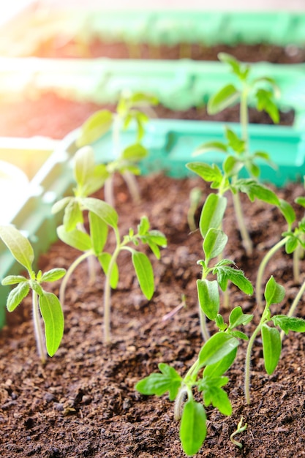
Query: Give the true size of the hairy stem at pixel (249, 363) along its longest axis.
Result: 0.034m.
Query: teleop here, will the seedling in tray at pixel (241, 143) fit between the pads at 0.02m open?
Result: No.
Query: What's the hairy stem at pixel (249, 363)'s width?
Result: 0.002m.
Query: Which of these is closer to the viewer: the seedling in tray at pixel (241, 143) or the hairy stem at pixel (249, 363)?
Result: The hairy stem.
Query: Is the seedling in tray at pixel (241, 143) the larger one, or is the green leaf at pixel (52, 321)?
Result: The seedling in tray.
